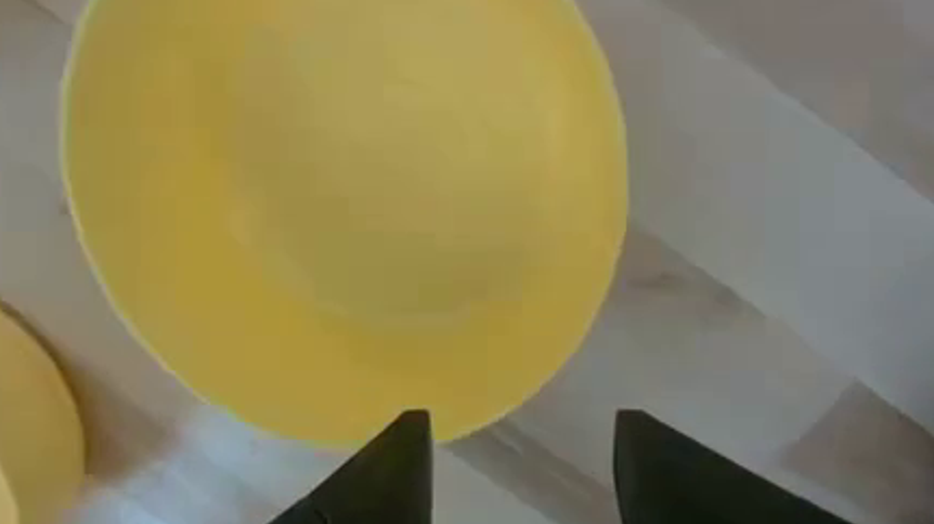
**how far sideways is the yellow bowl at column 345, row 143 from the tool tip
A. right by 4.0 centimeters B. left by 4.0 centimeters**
B.

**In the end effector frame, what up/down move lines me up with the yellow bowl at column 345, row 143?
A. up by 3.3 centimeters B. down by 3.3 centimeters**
A.

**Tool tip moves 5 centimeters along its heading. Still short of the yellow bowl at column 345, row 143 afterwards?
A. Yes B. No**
A.

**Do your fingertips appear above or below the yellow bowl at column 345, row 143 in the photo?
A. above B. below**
B.

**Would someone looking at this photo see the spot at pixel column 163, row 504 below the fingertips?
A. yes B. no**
A.

